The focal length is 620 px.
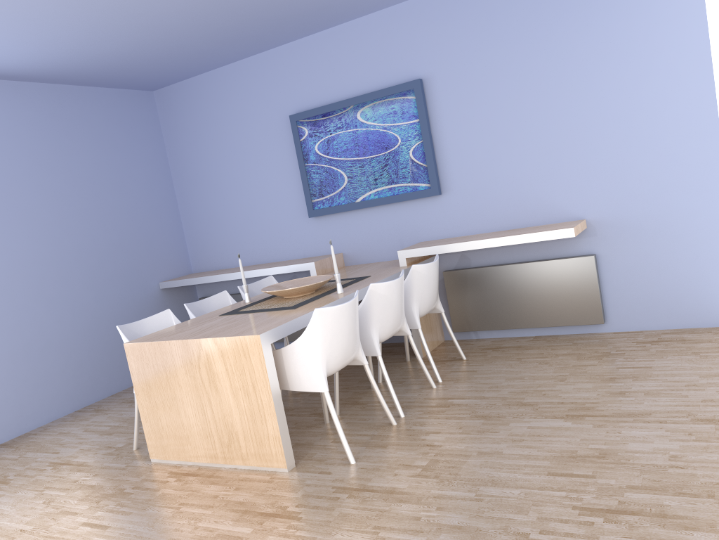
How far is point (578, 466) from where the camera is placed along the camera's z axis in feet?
8.69

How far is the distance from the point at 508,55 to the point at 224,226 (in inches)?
122

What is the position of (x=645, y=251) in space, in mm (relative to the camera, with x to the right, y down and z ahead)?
(1979, -129, 4307)

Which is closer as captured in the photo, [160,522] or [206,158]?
[160,522]

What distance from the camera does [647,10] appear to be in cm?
403

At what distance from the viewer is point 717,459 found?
2.49 m

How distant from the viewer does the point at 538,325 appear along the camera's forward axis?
4.69 metres

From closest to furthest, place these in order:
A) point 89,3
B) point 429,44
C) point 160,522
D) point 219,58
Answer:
point 160,522, point 89,3, point 429,44, point 219,58

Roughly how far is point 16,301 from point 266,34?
112 inches

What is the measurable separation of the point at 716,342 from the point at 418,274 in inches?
74.5

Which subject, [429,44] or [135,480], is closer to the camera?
[135,480]

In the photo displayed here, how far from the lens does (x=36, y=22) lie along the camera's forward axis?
3817mm

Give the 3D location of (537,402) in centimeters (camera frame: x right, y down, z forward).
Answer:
(99, 73, 345)

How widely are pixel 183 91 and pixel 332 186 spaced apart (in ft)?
6.26

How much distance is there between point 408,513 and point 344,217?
3.25 meters

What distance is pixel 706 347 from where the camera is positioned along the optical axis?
12.5ft

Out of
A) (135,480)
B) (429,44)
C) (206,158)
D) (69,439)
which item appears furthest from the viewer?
(206,158)

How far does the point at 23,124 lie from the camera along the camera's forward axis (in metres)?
4.99

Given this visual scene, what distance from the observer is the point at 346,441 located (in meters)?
3.11

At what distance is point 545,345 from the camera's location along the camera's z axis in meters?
4.49

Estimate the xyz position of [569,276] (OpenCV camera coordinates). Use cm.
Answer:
(152, 5, 451)

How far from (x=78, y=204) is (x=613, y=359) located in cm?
440

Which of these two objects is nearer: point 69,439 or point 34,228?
point 69,439
